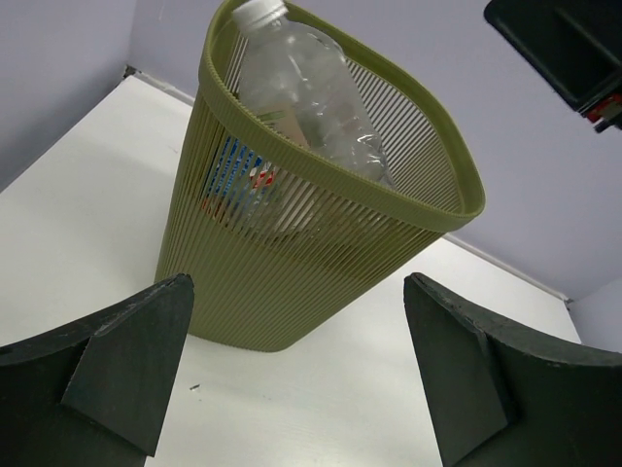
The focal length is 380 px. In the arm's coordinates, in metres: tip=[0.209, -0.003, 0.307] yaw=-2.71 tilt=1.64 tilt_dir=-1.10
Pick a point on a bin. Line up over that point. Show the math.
Bin: at (279, 245)
Where the gripper would land: (150, 458)
Error right in the picture ≈ 0.029 m
Error up in the picture ≈ 0.111 m
Picture right, in the arm's axes = (cos(yaw), sin(yaw)) = (cos(-2.71), sin(-2.71)) = (-0.908, -0.418)
Picture up, in the arm's axes = (-sin(yaw), cos(yaw)) = (0.418, -0.908)
Move = error right × picture right + error up × picture up = 0.029 × (-0.908, -0.418) + 0.111 × (0.418, -0.908) = (0.020, -0.113) m
Target = tip + move = (0.209, -0.003) + (0.020, -0.113) = (0.229, -0.116) m
Length of the move = √(0.020² + (-0.113)²) = 0.115 m
Lined up already (within 0.02 m)? 0.115 ≥ 0.02, so no
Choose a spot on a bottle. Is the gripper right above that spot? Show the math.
Bottle: at (296, 83)
Where the gripper would land: (150, 458)
Error right in the picture ≈ -0.001 m
Error up in the picture ≈ 0.204 m
Picture right, in the arm's axes = (cos(yaw), sin(yaw)) = (cos(-2.71), sin(-2.71)) = (-0.908, -0.418)
Picture up, in the arm's axes = (-sin(yaw), cos(yaw)) = (0.418, -0.908)
Move = error right × picture right + error up × picture up = -0.001 × (-0.908, -0.418) + 0.204 × (0.418, -0.908) = (0.086, -0.185) m
Target = tip + move = (0.209, -0.003) + (0.086, -0.185) = (0.295, -0.188) m
Length of the move = √(0.086² + (-0.185)²) = 0.204 m
Lined up (within 0.02 m)? 0.204 ≥ 0.02, so no
